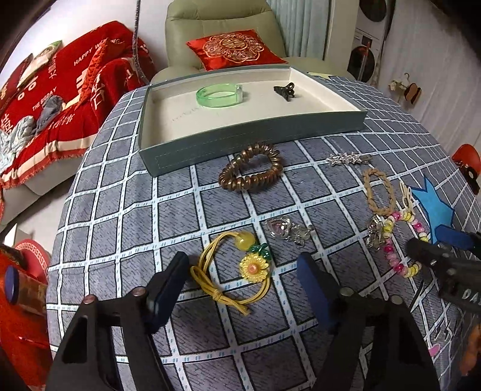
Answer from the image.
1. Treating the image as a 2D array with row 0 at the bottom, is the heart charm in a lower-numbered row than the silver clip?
yes
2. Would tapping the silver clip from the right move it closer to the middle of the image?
yes
